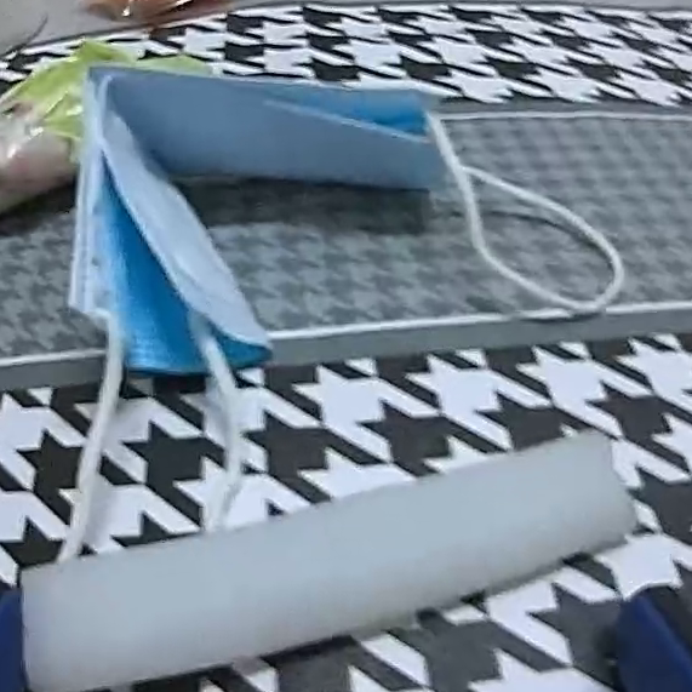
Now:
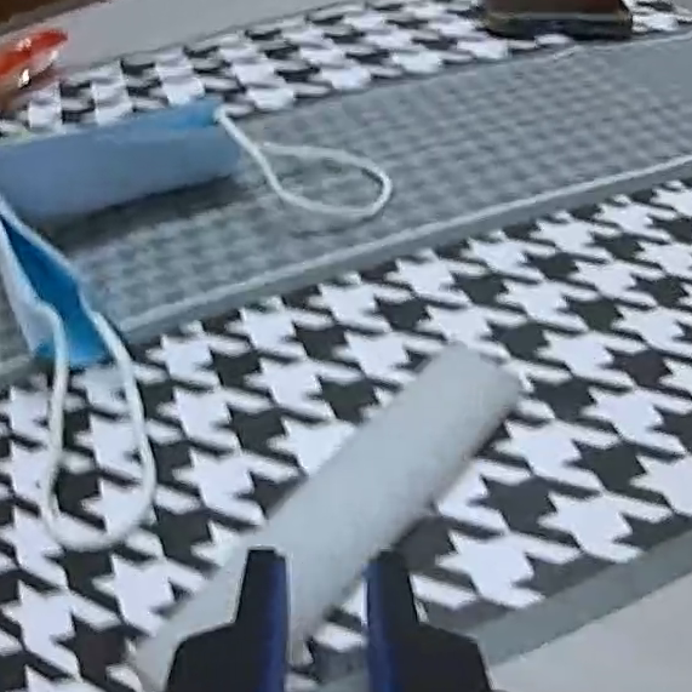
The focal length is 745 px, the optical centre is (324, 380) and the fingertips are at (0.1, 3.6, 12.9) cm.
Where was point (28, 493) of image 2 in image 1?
[96, 543]
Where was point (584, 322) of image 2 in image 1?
out of view
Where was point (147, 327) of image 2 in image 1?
[299, 348]
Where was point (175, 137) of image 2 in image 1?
[371, 129]
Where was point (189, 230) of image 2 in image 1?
[373, 228]
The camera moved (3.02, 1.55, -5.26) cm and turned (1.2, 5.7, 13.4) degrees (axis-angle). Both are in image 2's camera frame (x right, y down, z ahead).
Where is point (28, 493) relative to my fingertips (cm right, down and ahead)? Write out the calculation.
In image 1: (96, 543)
Lens distortion: significant, but it mostly cancels in the depth
Without the rotation = (96, 543) rotated by (-1.2, -5.7, -13.4) degrees = (60, 624)
Shift in y = 624 - 493 = 131 px
Pixels from centre = 624 - 380 = 244 px
Depth = (focal length * move down - pixels from centre * move ahead) / shift = (745 * 1.55 - 244 * (-5.26)) / 131 = (1154.75 - (-1283.44)) / 131 = 2438.19 / 131 = 18.6 cm
Right of the camera ~ -7.8 cm
Down from the camera ~ 3.0 cm
Offset = (right, down, depth) - fingertips = (-7.8, 3.0, 18.6) - (0.1, 3.6, 12.9) = (-7.9, -0.6, 5.7) cm
If I closed now, would that point be between the fingertips? no
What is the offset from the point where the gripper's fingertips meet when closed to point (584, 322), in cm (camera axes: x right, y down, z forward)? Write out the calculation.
In image 1: out of view, so can't triangulate
Depth by eye ~ 19.6 cm
Right of the camera ~ 7.2 cm
Down from the camera ~ -1.6 cm
Offset = (right, down, depth) - fingertips = (7.2, -1.6, 19.6) - (0.1, 3.6, 12.9) = (7.1, -5.2, 6.7) cm
If I closed now, would that point be between the fingertips? no
